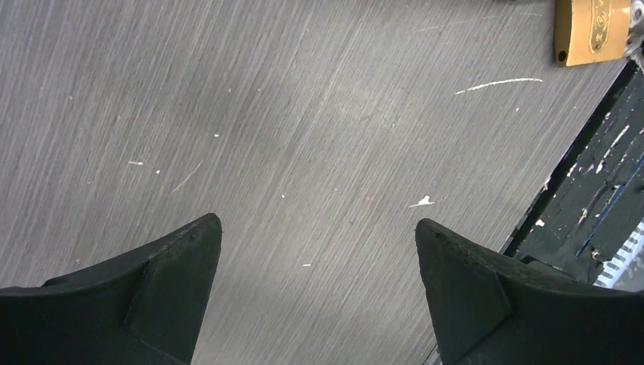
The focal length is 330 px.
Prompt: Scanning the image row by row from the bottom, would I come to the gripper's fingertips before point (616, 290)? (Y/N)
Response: N

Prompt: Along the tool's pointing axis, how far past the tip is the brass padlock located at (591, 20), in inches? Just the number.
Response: 7.2

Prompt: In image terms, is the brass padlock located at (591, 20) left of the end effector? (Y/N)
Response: N

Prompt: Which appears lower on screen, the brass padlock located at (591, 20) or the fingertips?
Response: the fingertips

